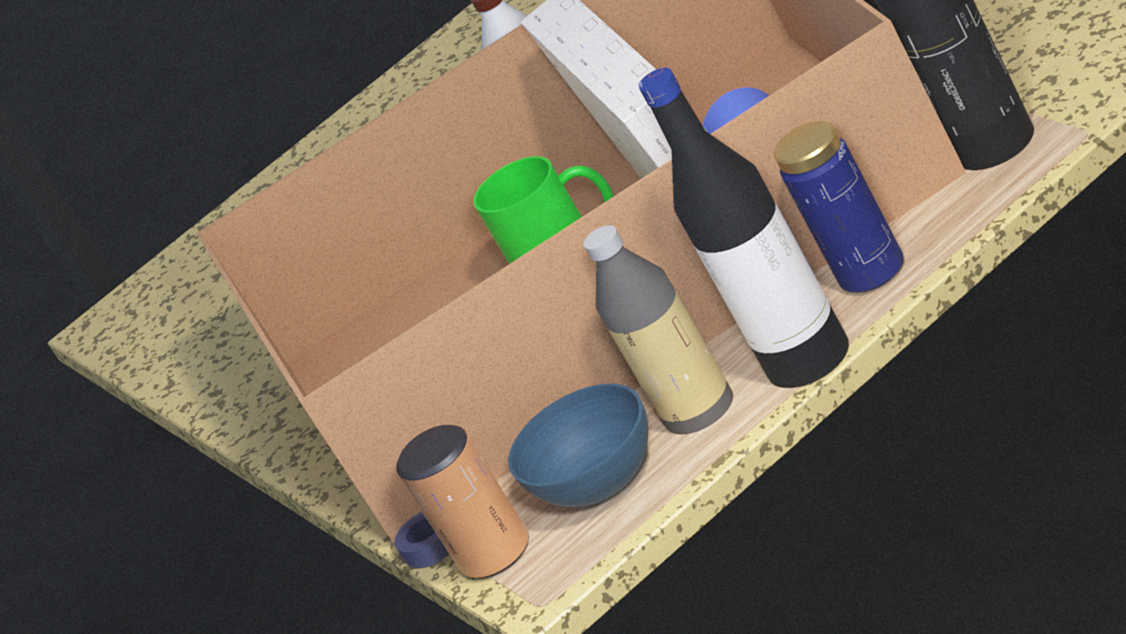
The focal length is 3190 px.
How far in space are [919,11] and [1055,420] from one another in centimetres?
119.1

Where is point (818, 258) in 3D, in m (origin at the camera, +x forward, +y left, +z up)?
(2.799, -0.224, 0.051)

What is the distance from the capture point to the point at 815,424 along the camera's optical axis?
8.759 feet

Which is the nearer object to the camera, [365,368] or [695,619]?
[365,368]

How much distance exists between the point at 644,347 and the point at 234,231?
560mm

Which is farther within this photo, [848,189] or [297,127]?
[297,127]

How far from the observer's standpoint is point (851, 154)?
2.694 m

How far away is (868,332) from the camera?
2693mm

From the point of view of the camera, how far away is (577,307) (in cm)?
274.0

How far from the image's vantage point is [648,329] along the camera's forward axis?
2.637m

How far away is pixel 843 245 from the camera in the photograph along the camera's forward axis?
2707 mm

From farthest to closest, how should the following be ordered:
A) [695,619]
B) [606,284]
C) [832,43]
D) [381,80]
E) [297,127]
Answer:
[297,127]
[695,619]
[381,80]
[832,43]
[606,284]

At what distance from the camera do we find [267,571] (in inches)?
171.84

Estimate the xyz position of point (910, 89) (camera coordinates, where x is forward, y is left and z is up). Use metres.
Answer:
(2.764, -0.302, 0.197)

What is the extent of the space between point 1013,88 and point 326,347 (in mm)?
734

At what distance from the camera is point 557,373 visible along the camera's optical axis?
2.759 metres

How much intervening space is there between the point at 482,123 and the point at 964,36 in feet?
1.801

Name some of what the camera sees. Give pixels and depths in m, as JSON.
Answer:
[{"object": "can", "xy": [462, 501], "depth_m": 2.622}]
